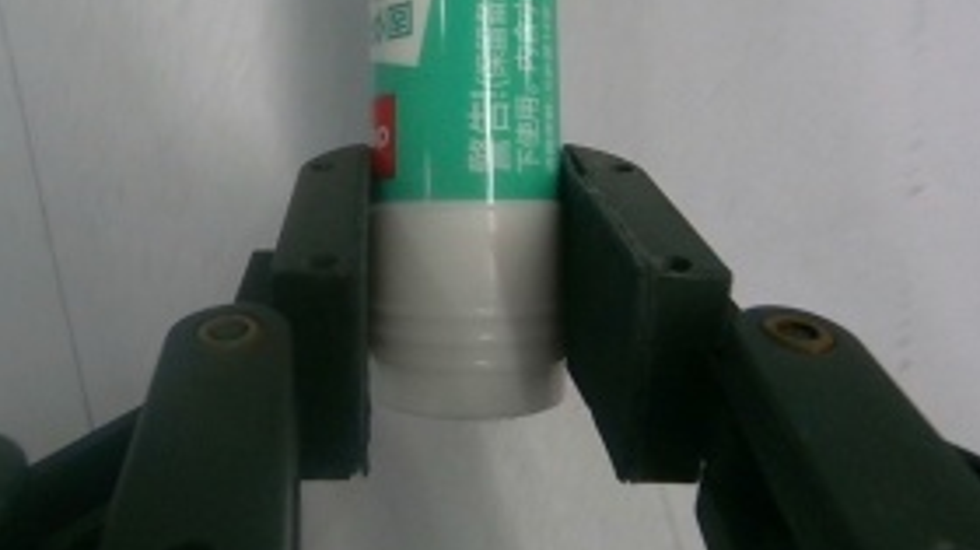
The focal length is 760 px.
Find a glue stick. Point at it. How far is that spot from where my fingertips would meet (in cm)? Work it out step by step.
Where the fingertips would meet: pixel (457, 212), depth ≈ 11.2 cm
Glue stick: pixel (463, 47), depth ≈ 8.7 cm
Forward = object depth - fingertip depth = 8.7 - 11.2 = -2.5 cm
Right of the fingertips ≈ -0.1 cm
Down from the fingertips ≈ -2.0 cm
Distance = sqrt(forward^2 + right^2 + down^2) = sqrt((-2.5)^2 + (-0.1)^2 + (-2.0)^2) = 3.2 cm
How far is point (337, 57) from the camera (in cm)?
14.2
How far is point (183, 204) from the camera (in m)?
0.134
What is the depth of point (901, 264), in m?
0.151
